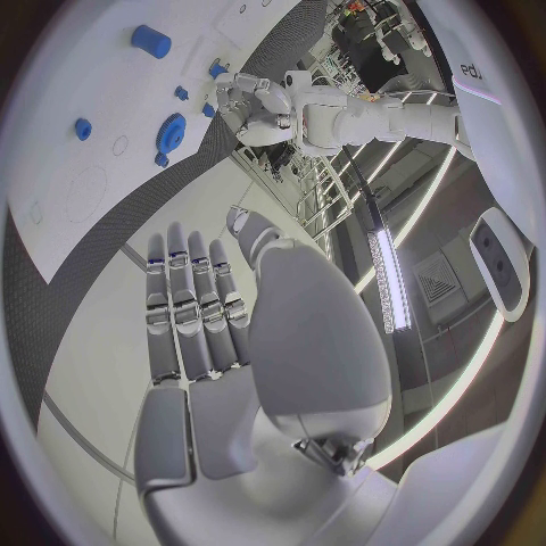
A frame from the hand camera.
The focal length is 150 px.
Q1. The spot at (394, 198): more than 2 meters from the lens or not? Answer yes or no.
A1. yes

Q2. What distance is the spot at (269, 151) from the camera at? In metres, please. Answer in a sentence.
A2. The spot at (269, 151) has a depth from the camera of 1.97 meters.

Q3. the spot at (377, 213) further from lens than the spot at (386, 181)
Answer yes or no.
A3. no

Q4. Camera distance of the spot at (397, 200)? In metres, please. Answer in a sentence.
A4. As far as I can tell, the spot at (397, 200) is 2.49 meters from the camera.

